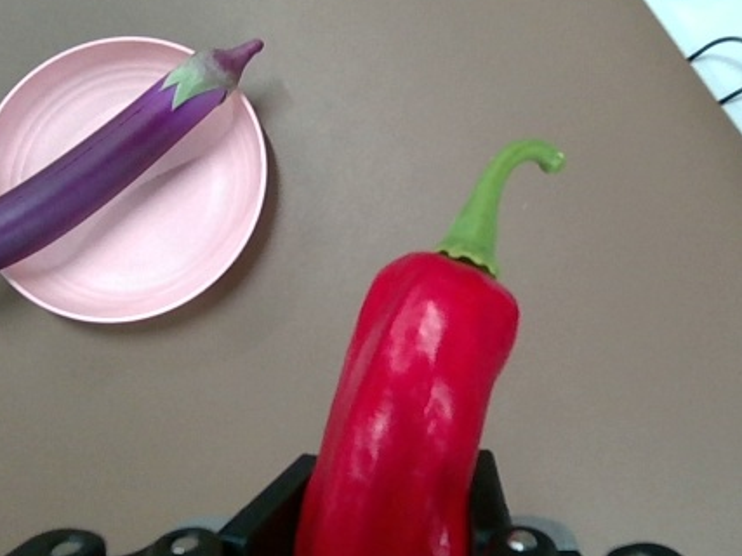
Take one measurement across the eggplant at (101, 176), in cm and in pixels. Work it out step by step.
Actual span ≈ 3.8 cm
Edges: (78, 143), (115, 196)
Apparent span = √((115 - 78)² + (196 - 143)²) = 65 px
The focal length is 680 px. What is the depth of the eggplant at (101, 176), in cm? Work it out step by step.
Depth = focal length · actual span / apparent span = 680 · 3.8 / 65 = 39.8 cm
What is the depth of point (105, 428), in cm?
44.7
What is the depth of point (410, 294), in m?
0.14
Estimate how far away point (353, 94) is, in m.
0.48
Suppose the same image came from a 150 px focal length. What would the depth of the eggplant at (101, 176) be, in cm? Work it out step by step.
Depth = focal length · actual span / apparent span = 150 · 3.8 / 65 = 8.8 cm
